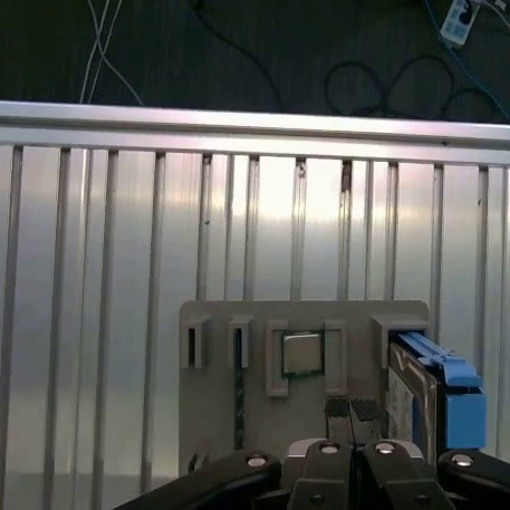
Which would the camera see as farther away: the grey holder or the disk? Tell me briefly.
Probably the grey holder.
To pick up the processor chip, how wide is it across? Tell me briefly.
Close to 0.032 metres.
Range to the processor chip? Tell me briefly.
I'd say 0.357 metres.
